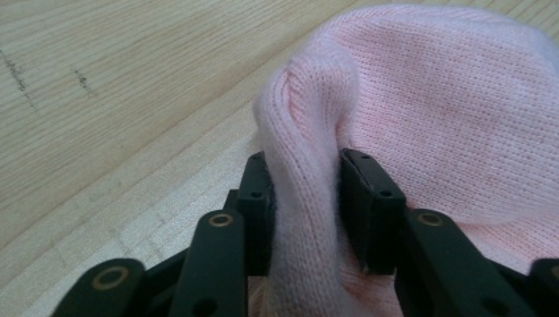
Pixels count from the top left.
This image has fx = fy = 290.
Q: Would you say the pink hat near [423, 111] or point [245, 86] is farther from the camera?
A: point [245, 86]
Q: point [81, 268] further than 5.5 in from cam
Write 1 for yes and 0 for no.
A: 0
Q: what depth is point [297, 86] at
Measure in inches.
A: 3.4 in
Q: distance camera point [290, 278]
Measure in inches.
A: 2.9 in
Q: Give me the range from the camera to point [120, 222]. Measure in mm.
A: 107 mm
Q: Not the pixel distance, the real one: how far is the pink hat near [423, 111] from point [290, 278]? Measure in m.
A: 0.075 m
